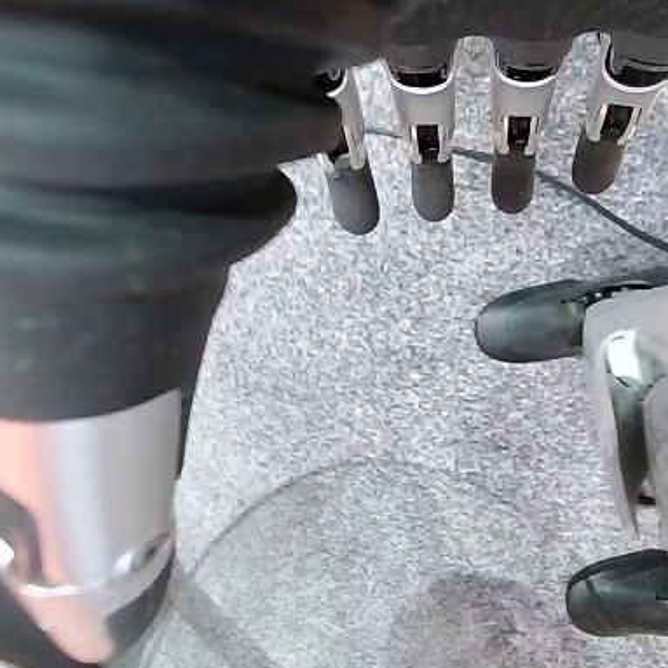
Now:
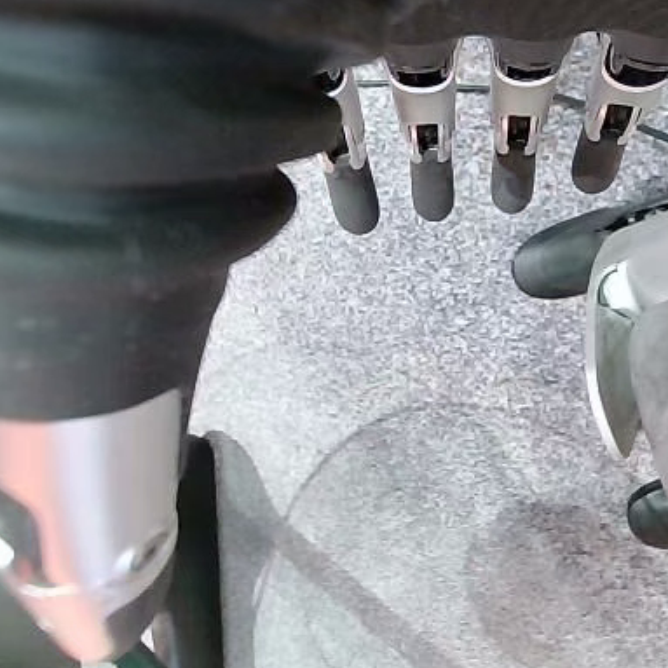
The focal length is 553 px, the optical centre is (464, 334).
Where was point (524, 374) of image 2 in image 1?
[474, 436]
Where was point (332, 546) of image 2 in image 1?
[240, 611]
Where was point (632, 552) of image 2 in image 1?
[565, 633]
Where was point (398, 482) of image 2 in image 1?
[325, 543]
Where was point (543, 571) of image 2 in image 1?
[471, 650]
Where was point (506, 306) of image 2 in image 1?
[464, 365]
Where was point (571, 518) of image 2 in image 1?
[506, 594]
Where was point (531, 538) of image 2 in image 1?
[462, 613]
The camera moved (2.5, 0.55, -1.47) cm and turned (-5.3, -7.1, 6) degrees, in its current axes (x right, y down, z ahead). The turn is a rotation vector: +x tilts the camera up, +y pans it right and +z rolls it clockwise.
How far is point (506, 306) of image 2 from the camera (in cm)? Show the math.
In image 1: (464, 365)
Lens distortion: small
Without the rotation = (464, 365) rotated by (5.3, 7.1, -6) degrees = (533, 310)
Disparity in x = 533 − 506 = 27 px
Pixels from centre = 533 − 464 = 69 px
Depth = (focal length × move right − pixels from centre × move ahead) / disparity = (553 × 2.5 − 69 × (-1.47)) / 27 = (1382.5 − (-101.43)) / 27 = 1483.93 / 27 = 55.0 cm
